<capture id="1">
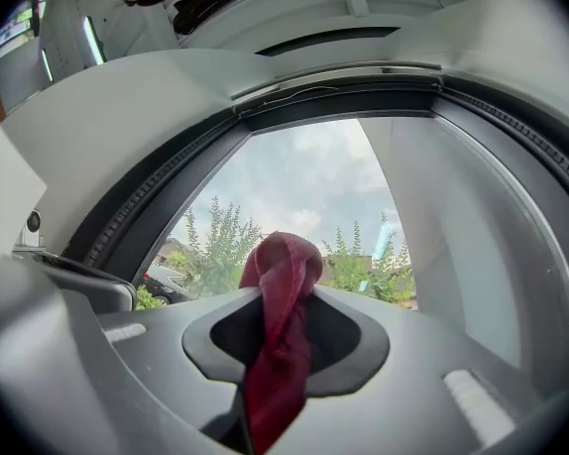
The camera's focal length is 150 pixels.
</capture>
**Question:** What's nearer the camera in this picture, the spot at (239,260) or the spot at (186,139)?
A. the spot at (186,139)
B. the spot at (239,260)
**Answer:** A

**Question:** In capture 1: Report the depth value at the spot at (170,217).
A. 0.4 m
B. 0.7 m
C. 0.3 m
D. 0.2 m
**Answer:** C

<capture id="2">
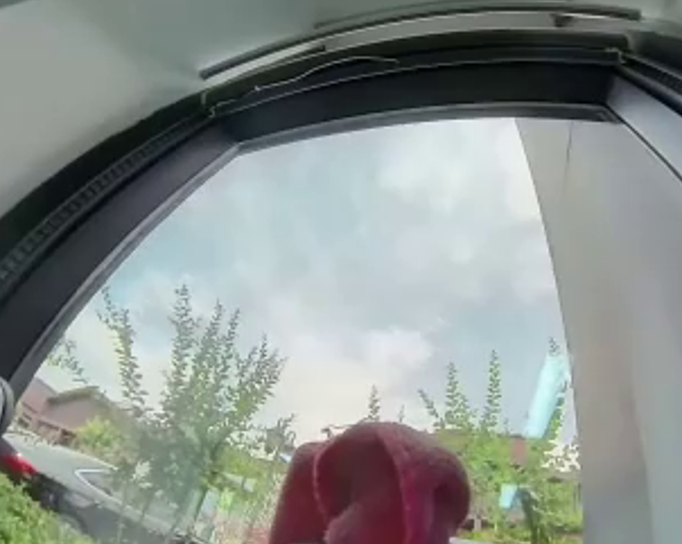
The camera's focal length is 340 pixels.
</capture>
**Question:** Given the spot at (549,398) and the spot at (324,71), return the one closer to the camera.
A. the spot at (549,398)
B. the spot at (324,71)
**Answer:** B

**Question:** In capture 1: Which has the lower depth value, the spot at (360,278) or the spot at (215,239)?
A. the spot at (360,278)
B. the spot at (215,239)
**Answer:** A

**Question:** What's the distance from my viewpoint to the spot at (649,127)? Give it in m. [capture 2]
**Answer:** 0.3 m

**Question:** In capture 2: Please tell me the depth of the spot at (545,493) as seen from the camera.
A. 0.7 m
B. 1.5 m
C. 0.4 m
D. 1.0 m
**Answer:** B

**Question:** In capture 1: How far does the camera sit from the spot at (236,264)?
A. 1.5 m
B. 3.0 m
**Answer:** B

